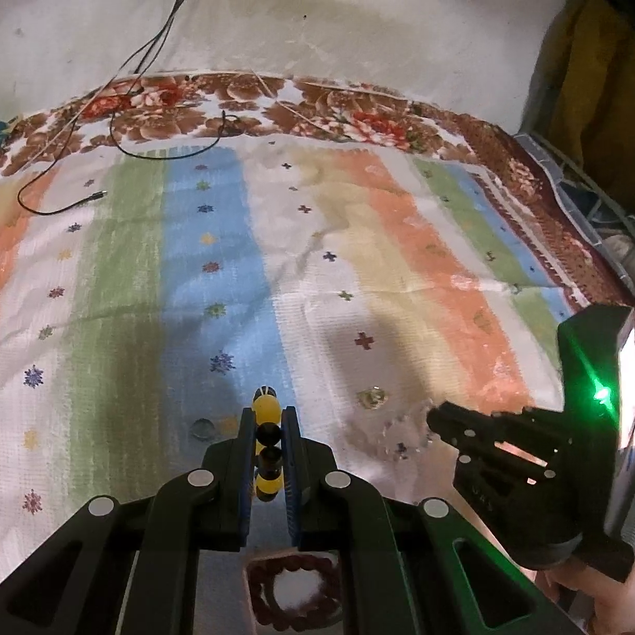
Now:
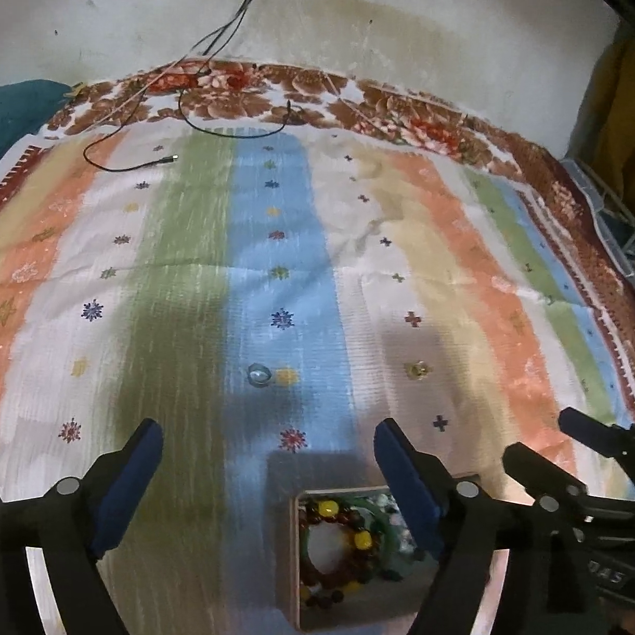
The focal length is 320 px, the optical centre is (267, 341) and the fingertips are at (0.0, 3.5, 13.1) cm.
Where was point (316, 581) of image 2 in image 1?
[287, 625]
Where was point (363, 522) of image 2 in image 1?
[331, 565]
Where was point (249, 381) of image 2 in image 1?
[193, 435]
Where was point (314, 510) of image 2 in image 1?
[275, 562]
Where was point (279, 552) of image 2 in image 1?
[246, 602]
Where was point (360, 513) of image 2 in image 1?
[328, 558]
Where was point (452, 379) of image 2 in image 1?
[412, 400]
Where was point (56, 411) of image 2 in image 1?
[17, 485]
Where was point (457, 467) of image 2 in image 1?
[425, 495]
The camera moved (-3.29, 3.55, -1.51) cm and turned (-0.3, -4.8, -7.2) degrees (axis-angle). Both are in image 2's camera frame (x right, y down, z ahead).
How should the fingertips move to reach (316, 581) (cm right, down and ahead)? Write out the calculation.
Same point in image 1: (287, 625)
Lens distortion: too large to triangulate
Depth by eye: about 17.7 cm
Right of the camera: about 3.5 cm
Down from the camera: about 17.0 cm
From the fingertips = (right, down, depth) - fingertips = (3.5, 17.0, 17.7) - (0.0, 3.5, 13.1) = (3.5, 13.5, 4.6) cm
Between the fingers? no
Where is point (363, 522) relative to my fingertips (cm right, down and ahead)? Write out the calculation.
Same point in image 1: (331, 565)
Lens distortion: too large to triangulate
Depth by eye: about 20.2 cm
Right of the camera: about 7.1 cm
Down from the camera: about 13.5 cm
From the fingertips = (right, down, depth) - fingertips = (7.1, 13.5, 20.2) - (0.0, 3.5, 13.1) = (7.1, 10.0, 7.1) cm
Between the fingers? no
